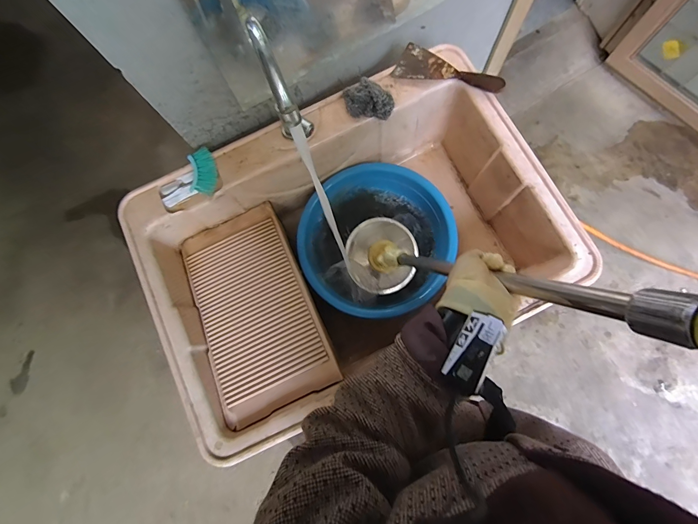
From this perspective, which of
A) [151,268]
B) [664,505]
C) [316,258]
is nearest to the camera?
[664,505]

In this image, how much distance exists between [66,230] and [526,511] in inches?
75.81

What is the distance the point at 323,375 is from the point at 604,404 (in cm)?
124.2

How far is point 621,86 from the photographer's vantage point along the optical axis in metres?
1.532

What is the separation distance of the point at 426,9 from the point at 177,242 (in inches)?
28.51

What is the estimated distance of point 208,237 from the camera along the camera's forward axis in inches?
31.00

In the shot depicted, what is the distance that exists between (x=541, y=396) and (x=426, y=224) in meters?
0.927

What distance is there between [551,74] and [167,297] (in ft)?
5.850

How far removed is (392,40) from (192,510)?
168.0 cm

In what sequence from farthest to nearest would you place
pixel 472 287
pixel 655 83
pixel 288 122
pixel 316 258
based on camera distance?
pixel 655 83, pixel 316 258, pixel 288 122, pixel 472 287

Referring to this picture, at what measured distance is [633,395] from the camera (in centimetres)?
128.6

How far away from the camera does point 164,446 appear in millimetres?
1318

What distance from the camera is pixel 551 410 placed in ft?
4.246

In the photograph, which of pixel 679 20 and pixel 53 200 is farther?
pixel 53 200

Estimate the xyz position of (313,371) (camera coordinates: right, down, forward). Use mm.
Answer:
(-66, 204, 644)

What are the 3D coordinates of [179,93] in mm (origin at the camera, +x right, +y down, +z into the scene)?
(-294, -293, 600)

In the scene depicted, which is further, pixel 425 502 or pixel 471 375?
pixel 471 375

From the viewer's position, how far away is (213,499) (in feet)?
4.071

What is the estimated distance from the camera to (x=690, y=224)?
1401 millimetres

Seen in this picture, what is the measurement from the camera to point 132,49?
496 mm

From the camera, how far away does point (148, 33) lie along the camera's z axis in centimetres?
49.4

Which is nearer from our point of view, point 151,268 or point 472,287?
point 472,287

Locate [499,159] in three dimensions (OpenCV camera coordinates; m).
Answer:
(0.299, -0.203, 0.683)
